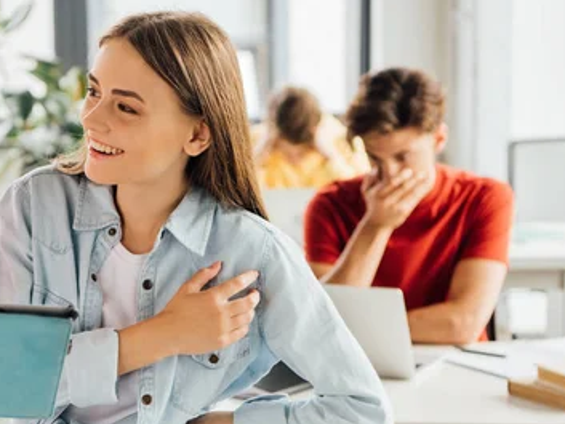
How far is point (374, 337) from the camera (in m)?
2.086
